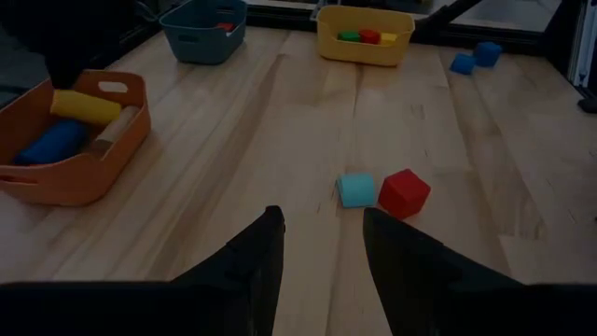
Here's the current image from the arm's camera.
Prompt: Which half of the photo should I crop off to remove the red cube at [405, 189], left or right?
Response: Right

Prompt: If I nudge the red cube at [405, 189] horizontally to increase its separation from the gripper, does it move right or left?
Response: Right

